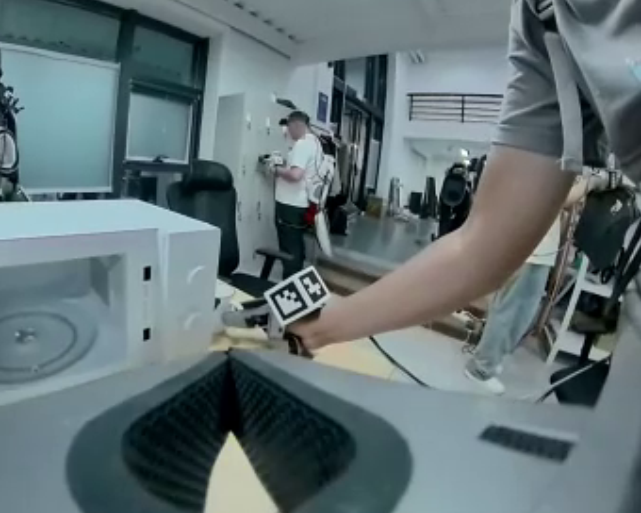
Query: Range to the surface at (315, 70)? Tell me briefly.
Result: I'd say 3.85 m.
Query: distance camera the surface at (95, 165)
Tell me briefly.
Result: I'd estimate 1.94 m.
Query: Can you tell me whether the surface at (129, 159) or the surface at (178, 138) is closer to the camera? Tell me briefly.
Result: The surface at (129, 159), it seems.
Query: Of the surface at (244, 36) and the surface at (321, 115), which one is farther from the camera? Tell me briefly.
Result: Probably the surface at (321, 115).
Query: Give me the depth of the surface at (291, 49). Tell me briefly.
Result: Approximately 3.17 m.
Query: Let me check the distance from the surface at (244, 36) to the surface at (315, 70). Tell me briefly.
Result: My estimate is 1.54 m.
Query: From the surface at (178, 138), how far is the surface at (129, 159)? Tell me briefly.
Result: ~0.64 m
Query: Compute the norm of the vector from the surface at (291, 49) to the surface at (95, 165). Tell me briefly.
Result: They're about 2.87 m apart.
